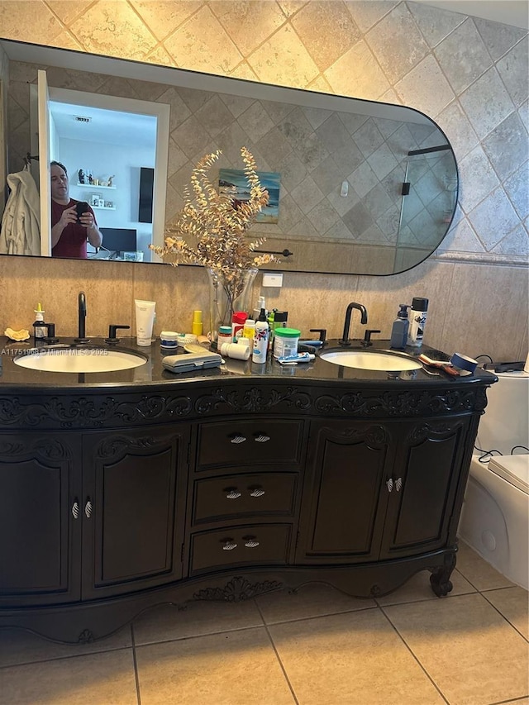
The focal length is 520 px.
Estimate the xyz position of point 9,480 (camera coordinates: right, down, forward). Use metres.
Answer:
(-0.72, 0.36, 1.46)

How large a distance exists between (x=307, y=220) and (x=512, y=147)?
3.41ft

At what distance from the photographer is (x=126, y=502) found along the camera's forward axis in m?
1.59

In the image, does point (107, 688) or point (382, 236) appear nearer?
point (107, 688)

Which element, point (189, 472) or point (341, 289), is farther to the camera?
point (341, 289)

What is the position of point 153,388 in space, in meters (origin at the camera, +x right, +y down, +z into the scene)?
(-0.32, 0.10, 1.50)

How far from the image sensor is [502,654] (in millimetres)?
1848

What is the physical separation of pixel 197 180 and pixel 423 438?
125 cm

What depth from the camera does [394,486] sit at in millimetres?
1861

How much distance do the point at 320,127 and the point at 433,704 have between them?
2.06m

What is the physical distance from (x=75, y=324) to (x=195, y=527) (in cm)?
86

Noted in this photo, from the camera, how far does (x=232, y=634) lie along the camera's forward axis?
1.82 metres

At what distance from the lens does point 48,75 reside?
1704mm

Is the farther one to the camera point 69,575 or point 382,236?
point 382,236

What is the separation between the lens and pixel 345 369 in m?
1.82

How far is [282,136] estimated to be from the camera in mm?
2010

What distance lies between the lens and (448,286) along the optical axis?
2410 millimetres

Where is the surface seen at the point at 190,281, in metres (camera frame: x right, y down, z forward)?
(-0.29, -0.28, 2.03)

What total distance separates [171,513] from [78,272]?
3.03 feet

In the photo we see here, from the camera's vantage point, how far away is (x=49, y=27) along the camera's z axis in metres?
1.68

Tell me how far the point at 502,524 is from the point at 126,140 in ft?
7.01
